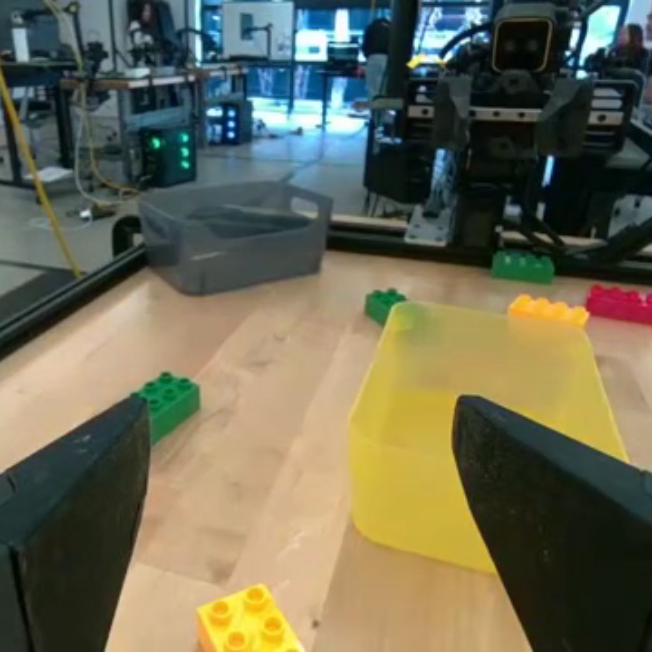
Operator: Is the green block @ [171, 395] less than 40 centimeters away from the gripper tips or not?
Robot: yes
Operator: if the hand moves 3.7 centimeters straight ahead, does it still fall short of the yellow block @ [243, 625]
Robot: yes
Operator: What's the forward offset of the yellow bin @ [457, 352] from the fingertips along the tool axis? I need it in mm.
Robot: 288
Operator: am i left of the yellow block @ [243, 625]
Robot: no
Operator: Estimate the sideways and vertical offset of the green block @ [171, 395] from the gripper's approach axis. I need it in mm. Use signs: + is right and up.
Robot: (-64, -116)
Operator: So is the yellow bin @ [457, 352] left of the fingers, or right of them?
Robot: right
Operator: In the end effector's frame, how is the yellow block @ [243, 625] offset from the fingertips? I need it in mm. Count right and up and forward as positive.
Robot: (-13, -132, 80)
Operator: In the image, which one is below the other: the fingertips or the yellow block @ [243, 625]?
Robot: the yellow block @ [243, 625]
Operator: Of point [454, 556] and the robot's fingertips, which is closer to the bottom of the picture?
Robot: point [454, 556]
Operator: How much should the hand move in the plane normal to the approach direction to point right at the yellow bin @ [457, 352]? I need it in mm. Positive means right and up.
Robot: (135, -99)
